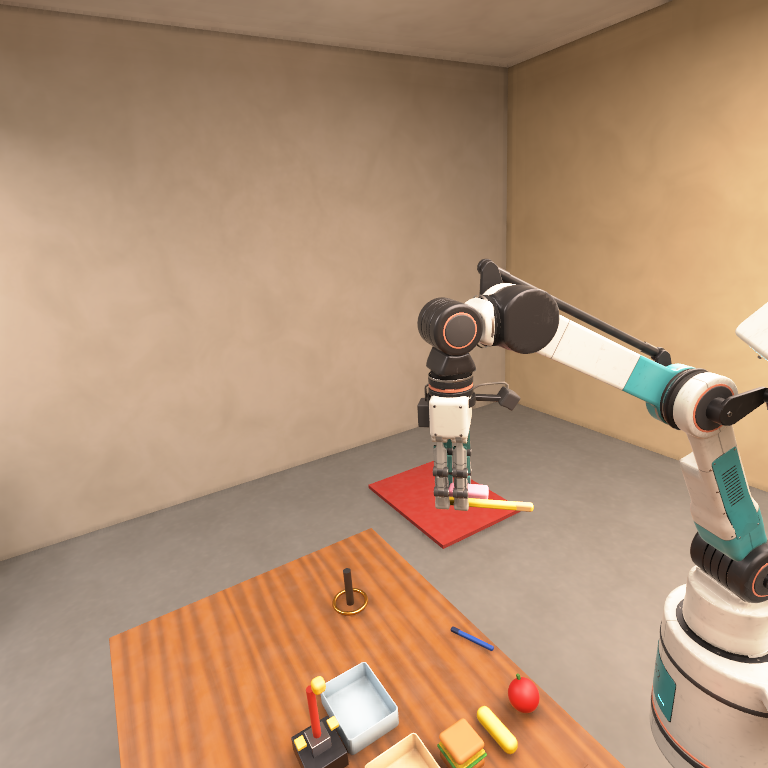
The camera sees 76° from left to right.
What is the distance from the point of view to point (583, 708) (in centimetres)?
193.9

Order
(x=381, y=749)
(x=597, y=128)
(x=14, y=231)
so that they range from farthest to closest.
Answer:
(x=597, y=128) → (x=14, y=231) → (x=381, y=749)

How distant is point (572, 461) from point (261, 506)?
7.908 ft

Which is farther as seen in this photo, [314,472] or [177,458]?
[314,472]

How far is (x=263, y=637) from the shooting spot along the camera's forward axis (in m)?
1.40

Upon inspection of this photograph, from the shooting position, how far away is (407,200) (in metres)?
4.06

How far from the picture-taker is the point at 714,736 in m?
0.99

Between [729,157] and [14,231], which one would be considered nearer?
[14,231]

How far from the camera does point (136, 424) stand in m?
3.36

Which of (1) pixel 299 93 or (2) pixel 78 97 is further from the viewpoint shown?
(1) pixel 299 93

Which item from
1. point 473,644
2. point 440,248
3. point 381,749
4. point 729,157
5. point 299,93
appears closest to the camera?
point 381,749

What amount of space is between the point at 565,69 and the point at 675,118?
1.05m

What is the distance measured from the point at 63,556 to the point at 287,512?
1.42 meters

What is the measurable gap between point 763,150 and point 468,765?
3.53m

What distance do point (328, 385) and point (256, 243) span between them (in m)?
1.26

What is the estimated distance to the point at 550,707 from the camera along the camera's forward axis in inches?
45.03

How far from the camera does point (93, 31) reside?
2.75 metres

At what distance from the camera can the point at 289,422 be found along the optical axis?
3.97 meters

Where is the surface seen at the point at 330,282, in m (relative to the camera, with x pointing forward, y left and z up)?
(3.869, 0.425, 0.805)

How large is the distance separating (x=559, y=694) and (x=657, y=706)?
3.334ft

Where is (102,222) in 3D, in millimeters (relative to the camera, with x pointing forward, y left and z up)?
(2987, 1725, 989)

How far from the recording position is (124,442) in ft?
10.97

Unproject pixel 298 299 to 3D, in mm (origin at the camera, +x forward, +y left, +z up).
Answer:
(3762, 660, 652)
